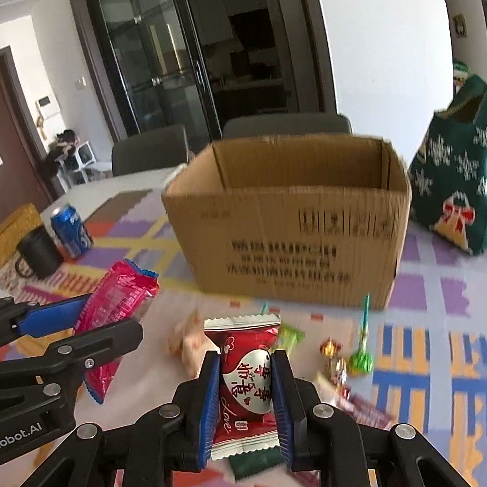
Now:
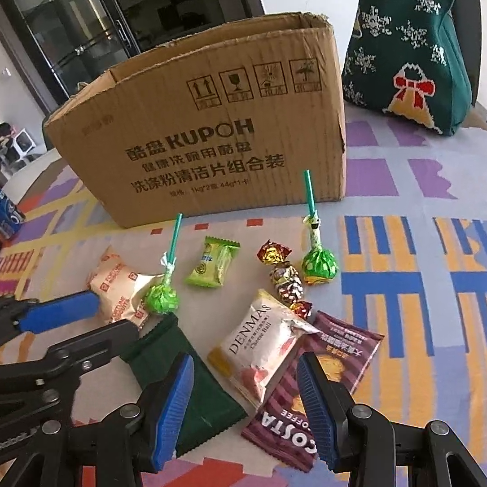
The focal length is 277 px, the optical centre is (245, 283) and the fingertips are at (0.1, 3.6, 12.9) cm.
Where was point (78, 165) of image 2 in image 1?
[184, 235]
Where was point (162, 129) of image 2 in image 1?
[268, 236]
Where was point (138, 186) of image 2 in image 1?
[231, 268]
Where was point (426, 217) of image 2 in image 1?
[444, 331]
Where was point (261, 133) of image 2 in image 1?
[340, 258]
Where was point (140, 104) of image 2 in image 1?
[258, 215]
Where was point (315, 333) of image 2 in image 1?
[351, 410]
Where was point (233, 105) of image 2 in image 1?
[327, 235]
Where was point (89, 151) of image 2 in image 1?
[199, 229]
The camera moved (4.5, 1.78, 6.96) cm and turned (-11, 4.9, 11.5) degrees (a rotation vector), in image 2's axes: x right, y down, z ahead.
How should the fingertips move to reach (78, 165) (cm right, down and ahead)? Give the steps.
Match in image 1: (184, 235)
Lens distortion: too large to triangulate
Depth by eye ≈ 19.3 cm
Right of the camera ≈ -14.5 cm
Down from the camera ≈ -10.3 cm
Offset = (right, down, depth) - fingertips = (-14.5, -10.3, 19.3) - (0.1, 3.6, 12.9) = (-14.6, -13.9, 6.4) cm
Between the fingers? no
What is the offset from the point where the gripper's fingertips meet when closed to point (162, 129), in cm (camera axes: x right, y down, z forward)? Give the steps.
Match in image 1: (268, 236)
Lens distortion: too large to triangulate
Depth by eye ≈ 16.7 cm
Right of the camera ≈ -5.8 cm
Down from the camera ≈ -10.8 cm
Offset = (right, down, depth) - fingertips = (-5.8, -10.8, 16.7) - (0.1, 3.6, 12.9) = (-5.9, -14.4, 3.8) cm
Between the fingers? no
